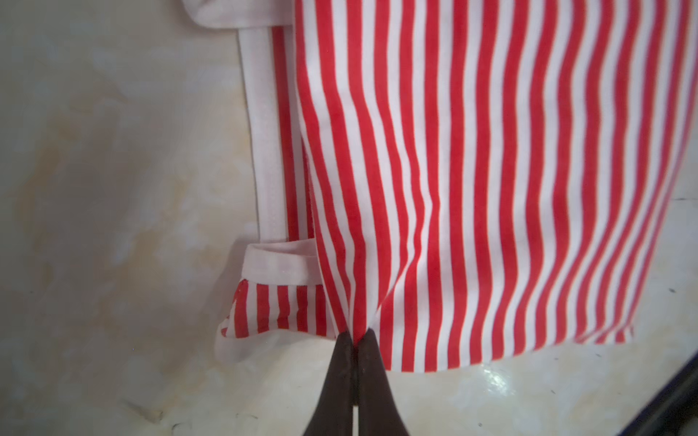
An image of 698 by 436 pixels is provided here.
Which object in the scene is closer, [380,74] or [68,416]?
[380,74]

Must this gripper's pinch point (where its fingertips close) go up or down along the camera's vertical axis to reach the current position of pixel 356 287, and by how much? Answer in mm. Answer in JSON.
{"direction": "up", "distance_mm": 22}

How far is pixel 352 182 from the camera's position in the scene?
0.102 m

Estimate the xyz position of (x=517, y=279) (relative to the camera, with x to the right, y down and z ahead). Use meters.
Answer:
(0.084, 0.032, 0.123)

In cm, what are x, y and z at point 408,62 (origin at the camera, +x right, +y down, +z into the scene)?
(2.3, -5.7, 9.9)

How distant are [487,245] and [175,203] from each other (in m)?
0.148

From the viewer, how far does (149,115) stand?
4.22 inches

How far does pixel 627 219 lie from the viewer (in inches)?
4.64

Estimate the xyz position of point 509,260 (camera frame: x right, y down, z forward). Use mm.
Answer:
(78, 22, 120)

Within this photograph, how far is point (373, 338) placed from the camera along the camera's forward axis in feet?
0.288

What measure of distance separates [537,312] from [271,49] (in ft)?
0.590

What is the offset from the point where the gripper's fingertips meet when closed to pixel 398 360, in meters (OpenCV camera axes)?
(0.026, 0.023, 0.035)

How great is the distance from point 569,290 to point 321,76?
15.8 centimetres

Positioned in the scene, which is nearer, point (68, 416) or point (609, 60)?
point (609, 60)

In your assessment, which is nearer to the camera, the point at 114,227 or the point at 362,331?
the point at 362,331

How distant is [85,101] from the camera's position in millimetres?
104

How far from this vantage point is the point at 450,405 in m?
0.144

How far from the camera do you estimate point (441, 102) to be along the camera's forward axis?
104 mm

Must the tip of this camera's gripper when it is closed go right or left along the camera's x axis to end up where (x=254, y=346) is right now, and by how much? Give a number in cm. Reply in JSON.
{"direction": "left", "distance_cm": 5.0}

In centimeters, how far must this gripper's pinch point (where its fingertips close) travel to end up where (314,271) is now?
3.9

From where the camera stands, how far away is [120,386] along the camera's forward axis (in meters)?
0.126

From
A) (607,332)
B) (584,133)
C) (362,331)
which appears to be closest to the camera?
(362,331)

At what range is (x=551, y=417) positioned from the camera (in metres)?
0.152

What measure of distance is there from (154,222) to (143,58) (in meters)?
0.066

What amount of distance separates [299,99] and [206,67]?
0.045 metres

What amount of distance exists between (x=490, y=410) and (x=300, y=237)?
0.151m

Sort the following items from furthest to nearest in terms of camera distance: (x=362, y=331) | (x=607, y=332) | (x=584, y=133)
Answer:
(x=607, y=332) > (x=584, y=133) > (x=362, y=331)
